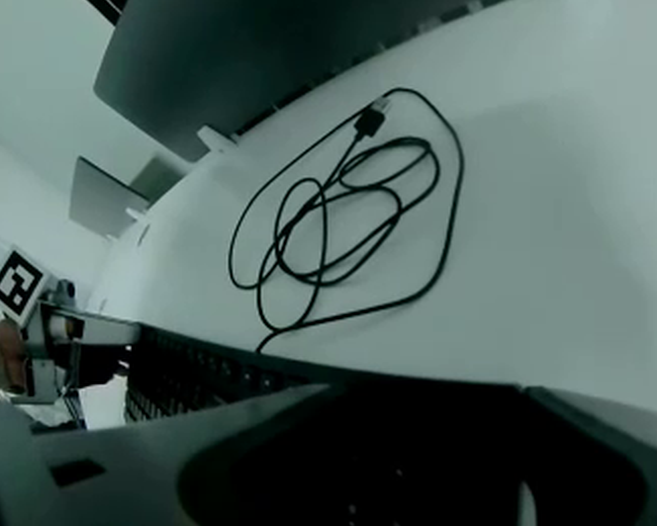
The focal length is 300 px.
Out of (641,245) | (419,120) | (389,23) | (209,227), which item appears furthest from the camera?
(209,227)

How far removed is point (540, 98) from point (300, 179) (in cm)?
21.3

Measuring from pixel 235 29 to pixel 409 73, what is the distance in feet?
0.739

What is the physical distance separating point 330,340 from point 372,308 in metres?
0.034

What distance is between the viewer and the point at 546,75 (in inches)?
5.37

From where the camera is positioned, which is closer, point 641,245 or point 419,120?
point 641,245

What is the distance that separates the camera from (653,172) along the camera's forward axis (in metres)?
0.077

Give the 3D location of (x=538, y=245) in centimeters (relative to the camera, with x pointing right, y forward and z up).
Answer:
(8.8, 10.9, 0.6)

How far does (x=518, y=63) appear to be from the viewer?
157mm

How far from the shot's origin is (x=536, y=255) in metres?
0.108

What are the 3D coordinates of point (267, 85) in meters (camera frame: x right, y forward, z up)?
(-0.093, 0.391, 0.233)

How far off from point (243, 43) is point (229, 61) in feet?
0.136

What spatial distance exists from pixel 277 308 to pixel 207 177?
1.348ft

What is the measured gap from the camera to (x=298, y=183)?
0.842 ft

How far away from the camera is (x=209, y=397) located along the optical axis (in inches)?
6.89

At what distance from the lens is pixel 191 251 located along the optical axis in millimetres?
427

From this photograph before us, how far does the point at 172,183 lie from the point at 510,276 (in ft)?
4.044

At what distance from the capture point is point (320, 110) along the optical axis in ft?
1.098

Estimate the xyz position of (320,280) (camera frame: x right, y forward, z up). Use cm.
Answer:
(-0.5, 19.9, -1.1)

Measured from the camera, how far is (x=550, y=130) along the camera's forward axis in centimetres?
12.3

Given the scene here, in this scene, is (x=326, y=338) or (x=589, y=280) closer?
(x=589, y=280)

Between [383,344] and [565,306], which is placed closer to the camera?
[565,306]

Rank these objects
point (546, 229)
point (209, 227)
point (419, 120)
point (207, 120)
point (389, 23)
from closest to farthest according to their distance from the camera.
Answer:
point (546, 229), point (419, 120), point (389, 23), point (209, 227), point (207, 120)
